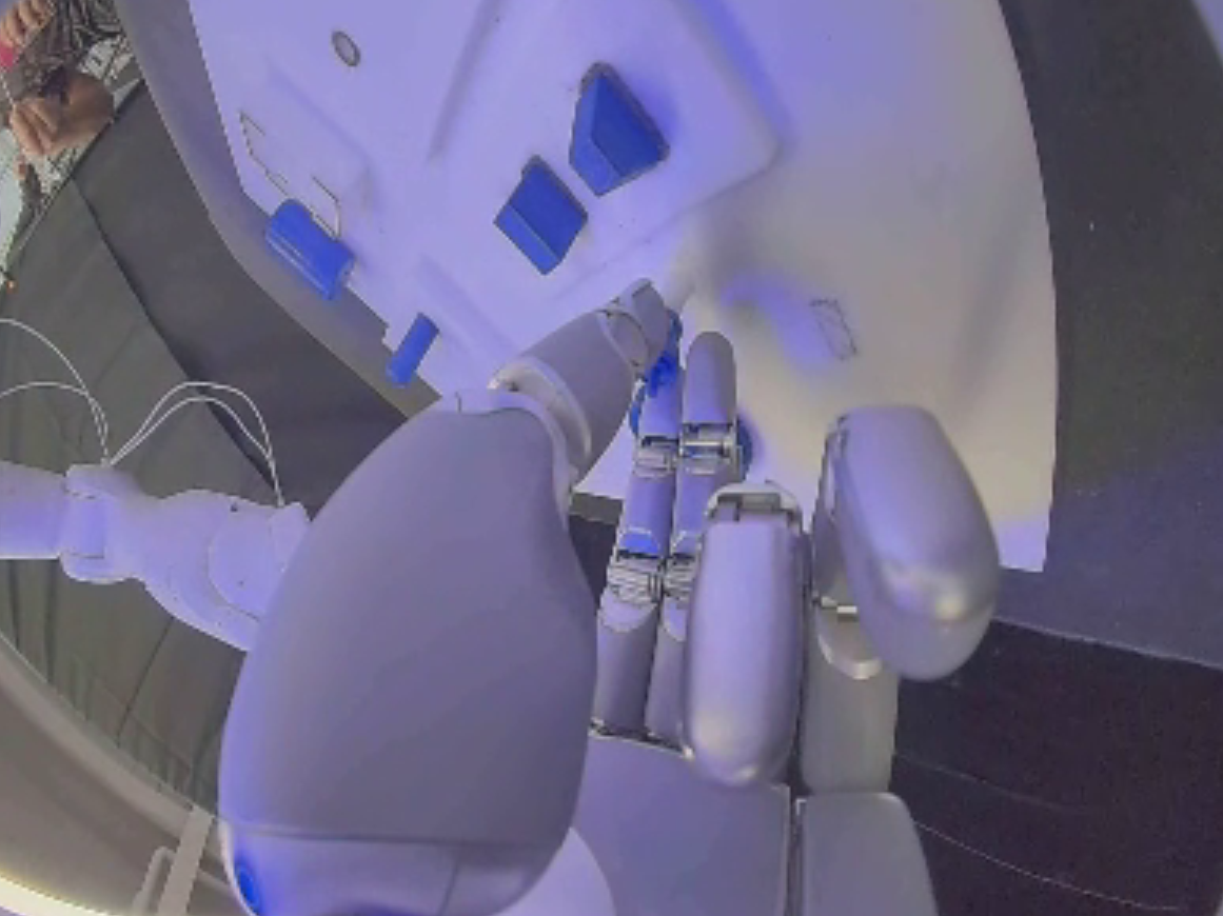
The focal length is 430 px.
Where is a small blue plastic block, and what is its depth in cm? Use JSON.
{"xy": [617, 137], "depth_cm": 8.2}
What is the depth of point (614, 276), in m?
0.148
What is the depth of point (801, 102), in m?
0.068
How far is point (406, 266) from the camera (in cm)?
23.6
